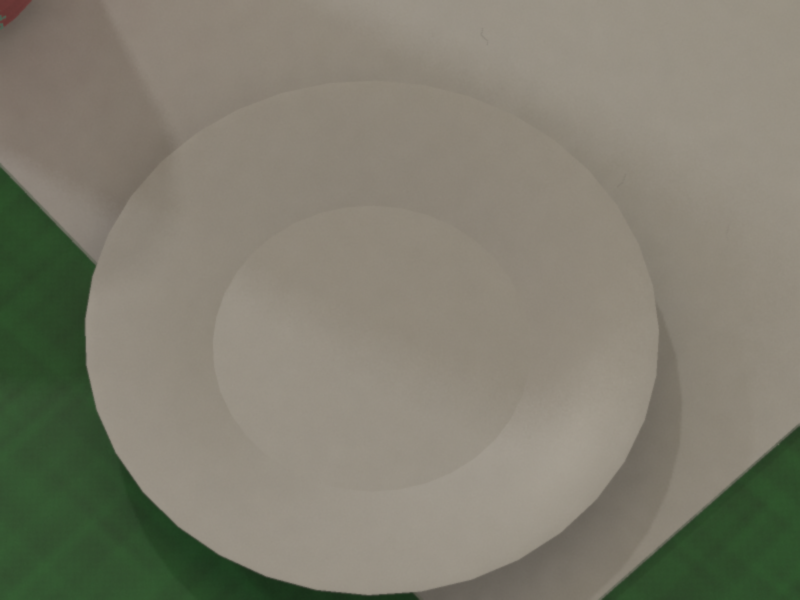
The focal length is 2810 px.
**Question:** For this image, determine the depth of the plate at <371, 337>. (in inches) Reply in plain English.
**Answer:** It's roughly 31 in from the lens.

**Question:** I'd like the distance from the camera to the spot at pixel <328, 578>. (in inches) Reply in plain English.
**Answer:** 29 in or so.

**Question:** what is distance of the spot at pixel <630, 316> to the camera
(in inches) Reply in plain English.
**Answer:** That's 31 in.

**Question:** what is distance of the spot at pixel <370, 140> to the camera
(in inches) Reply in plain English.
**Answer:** I'd estimate 32 in.

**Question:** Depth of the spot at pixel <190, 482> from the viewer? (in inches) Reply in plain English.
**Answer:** Somewhere near 30 in.

